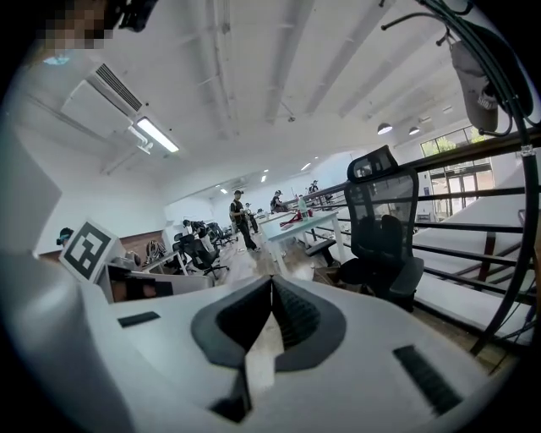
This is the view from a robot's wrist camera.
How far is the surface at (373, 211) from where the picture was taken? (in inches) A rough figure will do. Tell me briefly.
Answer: The surface at (373, 211) is at a depth of 26 in.
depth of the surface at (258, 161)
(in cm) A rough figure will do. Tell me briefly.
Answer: The distance between the lens and the surface at (258, 161) is 351 cm.
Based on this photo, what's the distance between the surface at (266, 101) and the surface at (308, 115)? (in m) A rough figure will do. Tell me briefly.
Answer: From the surface at (266, 101) to the surface at (308, 115) it is 1.68 m.
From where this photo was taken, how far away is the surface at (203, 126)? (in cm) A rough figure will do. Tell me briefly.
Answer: The surface at (203, 126) is at a depth of 250 cm.
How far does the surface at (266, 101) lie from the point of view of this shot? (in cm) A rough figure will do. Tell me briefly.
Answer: The surface at (266, 101) lies at roughly 245 cm from the camera.
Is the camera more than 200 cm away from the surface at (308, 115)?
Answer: yep
